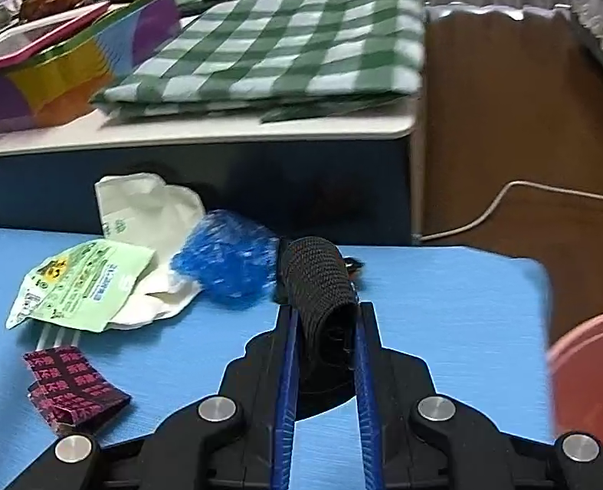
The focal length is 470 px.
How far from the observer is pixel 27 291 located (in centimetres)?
35.0

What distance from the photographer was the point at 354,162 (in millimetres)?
313

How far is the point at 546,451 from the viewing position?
6.7 cm

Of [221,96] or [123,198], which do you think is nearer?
[221,96]

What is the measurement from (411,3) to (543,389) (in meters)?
0.373

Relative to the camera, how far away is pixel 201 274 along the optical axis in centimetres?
32.4

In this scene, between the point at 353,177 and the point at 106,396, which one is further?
the point at 353,177

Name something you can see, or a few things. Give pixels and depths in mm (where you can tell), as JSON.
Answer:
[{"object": "green checked cloth", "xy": [280, 49], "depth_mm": 393}, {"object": "white-topped counter", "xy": [188, 137], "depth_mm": 329}, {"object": "black fabric roll", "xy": [318, 291], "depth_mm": 125}, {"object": "white bag", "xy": [153, 210], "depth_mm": 367}, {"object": "green packet", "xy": [84, 283], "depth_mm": 335}, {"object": "cable", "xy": [555, 189]}]

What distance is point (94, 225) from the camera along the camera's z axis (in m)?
0.421

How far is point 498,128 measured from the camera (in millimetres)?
1024

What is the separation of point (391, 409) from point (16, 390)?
33.6 cm

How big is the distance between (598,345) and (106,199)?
0.415 metres

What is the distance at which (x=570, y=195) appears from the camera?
80.7cm

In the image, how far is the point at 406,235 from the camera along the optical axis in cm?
35.2

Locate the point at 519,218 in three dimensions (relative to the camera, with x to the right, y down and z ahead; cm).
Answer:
(39.4, -4.2, 78.7)

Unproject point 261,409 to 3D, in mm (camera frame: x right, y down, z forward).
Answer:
(-7, 29, 81)

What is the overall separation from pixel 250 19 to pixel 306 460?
44.1 centimetres

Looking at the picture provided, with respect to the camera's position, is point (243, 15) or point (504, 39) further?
point (504, 39)
